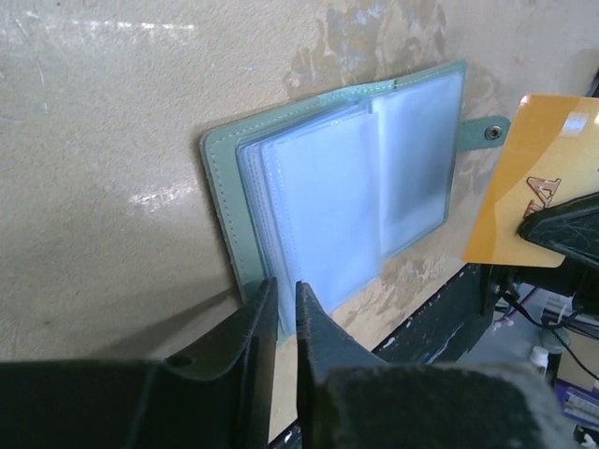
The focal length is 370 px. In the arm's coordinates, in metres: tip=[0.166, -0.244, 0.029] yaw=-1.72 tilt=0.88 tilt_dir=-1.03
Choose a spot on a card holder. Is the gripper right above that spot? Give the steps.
Card holder: at (346, 187)
Going straight down, the gripper lands at: (276, 282)
Offset right in the picture ≈ 0.044 m
Offset up in the picture ≈ 0.033 m
Picture right, in the arm's axes = (cos(yaw), sin(yaw)) = (cos(-1.72), sin(-1.72)) = (-0.149, -0.989)
Picture up, in the arm's axes = (-sin(yaw), cos(yaw)) = (0.989, -0.149)
Move = offset right × picture right + offset up × picture up = 0.044 × (-0.149, -0.989) + 0.033 × (0.989, -0.149) = (0.026, -0.048) m
Target = tip + move = (0.166, -0.244) + (0.026, -0.048) = (0.192, -0.292) m
Length of the move = √(0.026² + (-0.048)²) = 0.055 m
Lined up (within 0.02 m)? 0.055 ≥ 0.02, so no
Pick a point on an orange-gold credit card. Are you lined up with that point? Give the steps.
Orange-gold credit card: at (538, 178)
Going straight down, the gripper lands at: (276, 282)
Offset right in the picture ≈ 0.109 m
Offset up in the picture ≈ 0.039 m
Picture right, in the arm's axes = (cos(yaw), sin(yaw)) = (cos(-1.72), sin(-1.72)) = (-0.149, -0.989)
Picture up, in the arm's axes = (-sin(yaw), cos(yaw)) = (0.989, -0.149)
Move = offset right × picture right + offset up × picture up = 0.109 × (-0.149, -0.989) + 0.039 × (0.989, -0.149) = (0.022, -0.114) m
Target = tip + move = (0.166, -0.244) + (0.022, -0.114) = (0.188, -0.358) m
Length of the move = √(0.022² + (-0.114)²) = 0.116 m
Lined up (within 0.02 m)? 0.116 ≥ 0.02, so no
